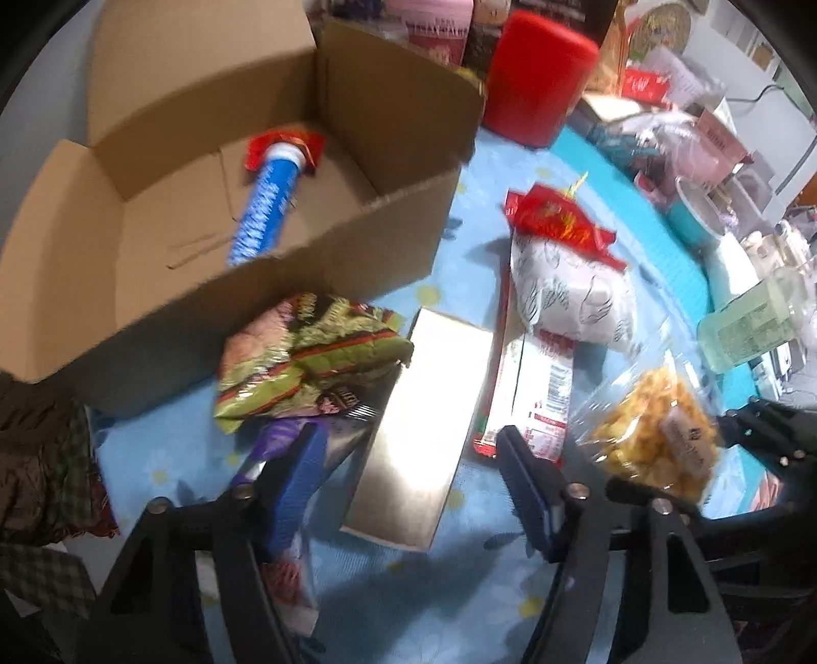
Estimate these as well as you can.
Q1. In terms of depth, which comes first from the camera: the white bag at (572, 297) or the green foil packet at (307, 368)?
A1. The green foil packet is the nearer one.

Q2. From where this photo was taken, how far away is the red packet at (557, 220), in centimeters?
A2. The camera is 17.4 cm from the red packet at (557, 220).

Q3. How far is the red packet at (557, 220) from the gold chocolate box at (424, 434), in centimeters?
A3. Around 15.6 cm, point to point.

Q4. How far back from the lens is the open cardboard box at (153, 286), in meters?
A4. Close to 0.172 m.

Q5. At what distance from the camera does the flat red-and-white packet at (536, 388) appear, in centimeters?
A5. Looks like 16.7 cm.

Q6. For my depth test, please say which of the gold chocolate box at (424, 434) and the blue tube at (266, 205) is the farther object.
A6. It's the blue tube.

